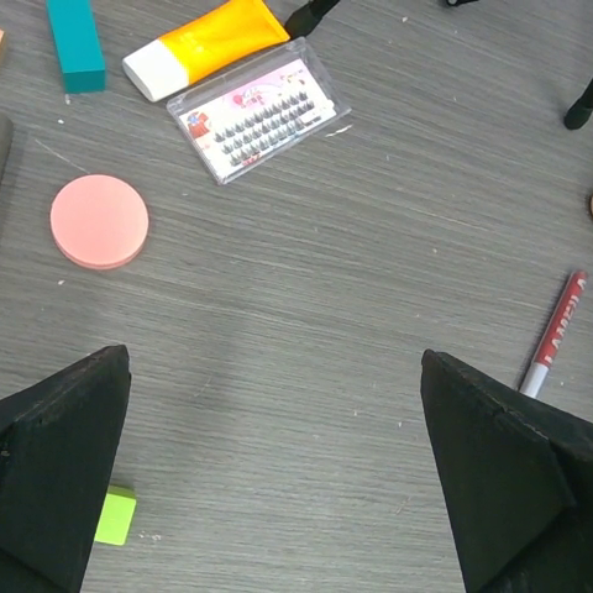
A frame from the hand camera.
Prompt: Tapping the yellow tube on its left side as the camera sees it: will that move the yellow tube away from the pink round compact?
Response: yes

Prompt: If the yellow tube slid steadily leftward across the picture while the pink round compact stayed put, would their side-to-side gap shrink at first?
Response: yes

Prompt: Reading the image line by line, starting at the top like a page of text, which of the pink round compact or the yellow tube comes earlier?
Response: the yellow tube

